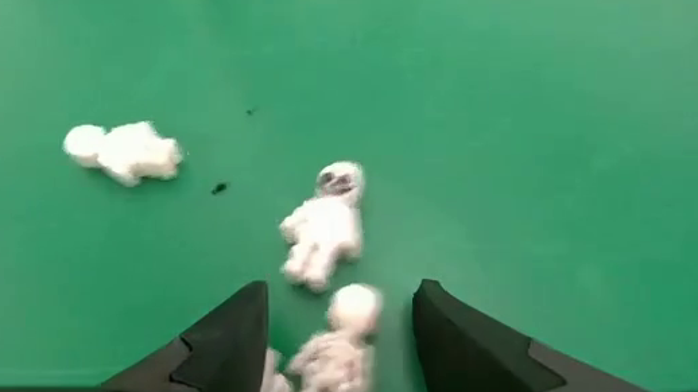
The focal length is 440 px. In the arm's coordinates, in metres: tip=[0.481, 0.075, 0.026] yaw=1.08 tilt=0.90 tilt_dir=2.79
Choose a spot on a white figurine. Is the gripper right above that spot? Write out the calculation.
White figurine: pixel (320, 229)
Where the gripper would land: (338, 301)
Error right in the picture ~ -0.004 m
Error up in the picture ~ 0.017 m
Picture right, in the arm's axes = (cos(yaw), sin(yaw)) = (cos(1.08), sin(1.08)) = (0.471, 0.882)
Picture up, in the arm's axes = (-sin(yaw), cos(yaw)) = (-0.882, 0.471)
Move = error right * picture right + error up * picture up = -0.004 * (0.471, 0.882) + 0.017 * (-0.882, 0.471) = (-0.017, 0.004) m
New position = tip + move = (0.481, 0.075) + (-0.017, 0.004) = (0.464, 0.079) m
Length of the move = sqrt((-0.017)**2 + 0.004**2) = 0.017 m
Lined up (within 0.02 m)? 0.017 < 0.02, so yes
